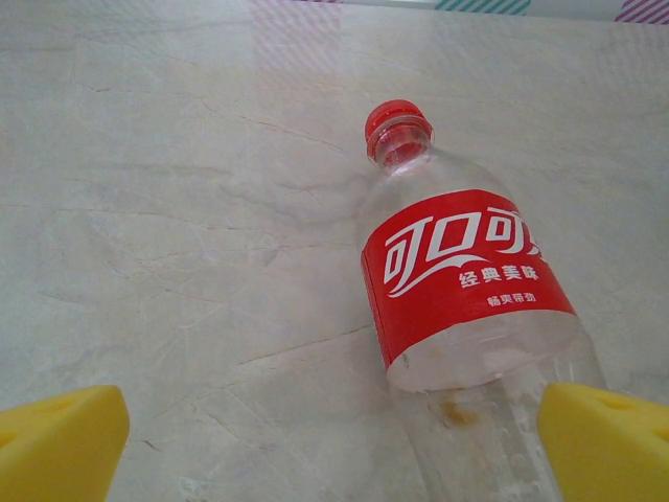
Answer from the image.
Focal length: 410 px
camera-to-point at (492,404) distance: 0.112 m.
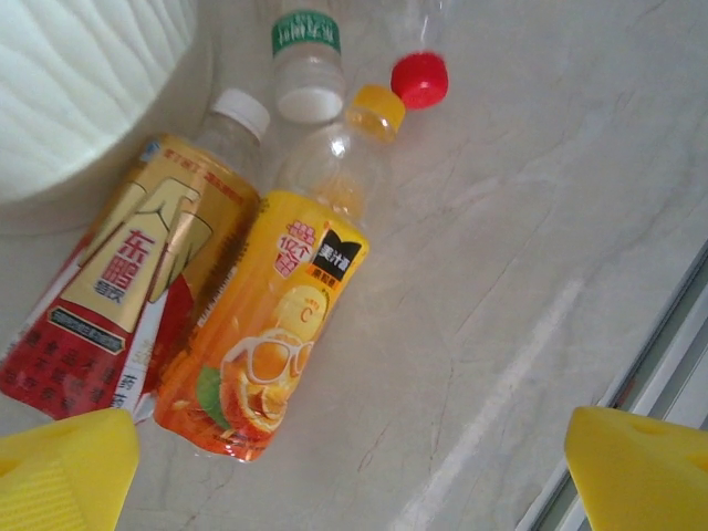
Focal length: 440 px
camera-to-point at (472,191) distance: 0.275 m.
